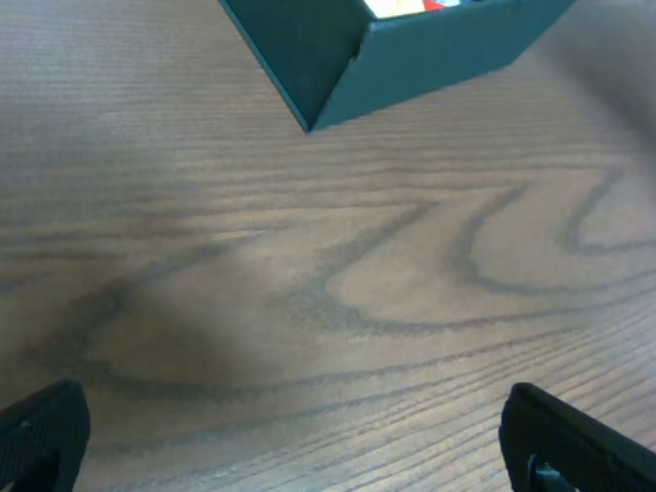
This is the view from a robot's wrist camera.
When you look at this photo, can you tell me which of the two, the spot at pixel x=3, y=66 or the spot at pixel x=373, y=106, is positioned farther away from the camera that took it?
the spot at pixel x=373, y=106

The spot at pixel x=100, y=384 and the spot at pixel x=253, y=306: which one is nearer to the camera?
the spot at pixel x=100, y=384

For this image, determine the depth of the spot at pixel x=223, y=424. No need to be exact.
18 centimetres

